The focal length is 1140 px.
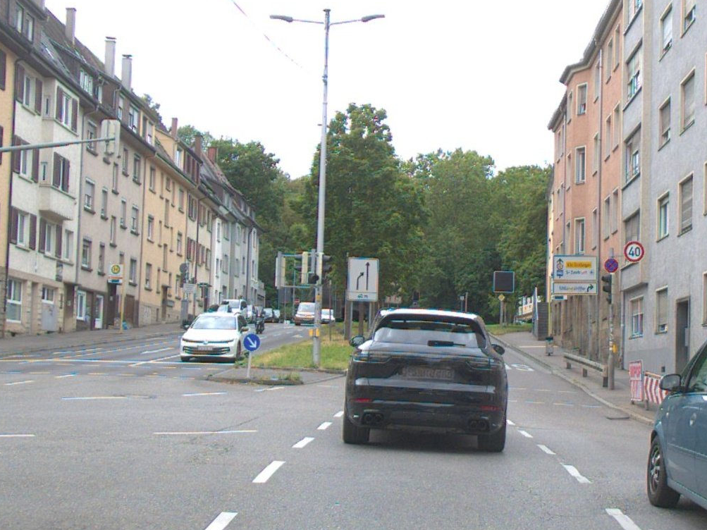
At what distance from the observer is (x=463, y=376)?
12634 millimetres

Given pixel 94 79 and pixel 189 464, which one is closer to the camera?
pixel 189 464

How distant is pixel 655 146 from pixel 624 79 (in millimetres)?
5336

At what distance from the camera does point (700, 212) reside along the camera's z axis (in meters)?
29.3

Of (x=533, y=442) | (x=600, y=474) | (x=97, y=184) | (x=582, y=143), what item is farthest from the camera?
(x=97, y=184)

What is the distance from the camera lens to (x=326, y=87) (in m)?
33.1

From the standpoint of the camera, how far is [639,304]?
3766 centimetres

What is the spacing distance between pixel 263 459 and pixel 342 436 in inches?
129

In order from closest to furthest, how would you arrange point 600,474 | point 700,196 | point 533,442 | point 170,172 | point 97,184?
point 600,474
point 533,442
point 700,196
point 97,184
point 170,172

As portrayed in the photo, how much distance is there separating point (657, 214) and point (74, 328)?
33.7 meters

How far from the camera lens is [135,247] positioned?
70556 millimetres

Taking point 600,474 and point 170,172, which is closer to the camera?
point 600,474

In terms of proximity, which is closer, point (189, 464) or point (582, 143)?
point (189, 464)

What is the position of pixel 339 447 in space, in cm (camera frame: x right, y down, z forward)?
(-16, 199, 1298)

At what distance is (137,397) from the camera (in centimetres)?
2126

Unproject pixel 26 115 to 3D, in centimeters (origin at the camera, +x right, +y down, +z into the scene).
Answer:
(-1435, -622, 5165)

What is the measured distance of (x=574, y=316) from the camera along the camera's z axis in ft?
175

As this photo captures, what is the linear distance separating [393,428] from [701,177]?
18.7m

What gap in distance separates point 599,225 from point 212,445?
35093 mm

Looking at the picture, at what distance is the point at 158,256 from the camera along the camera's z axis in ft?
252

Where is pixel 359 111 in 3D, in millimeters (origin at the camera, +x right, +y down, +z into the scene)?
(288, -6273, 49385)

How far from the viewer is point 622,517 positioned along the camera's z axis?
8797 mm

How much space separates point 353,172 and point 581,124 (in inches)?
431
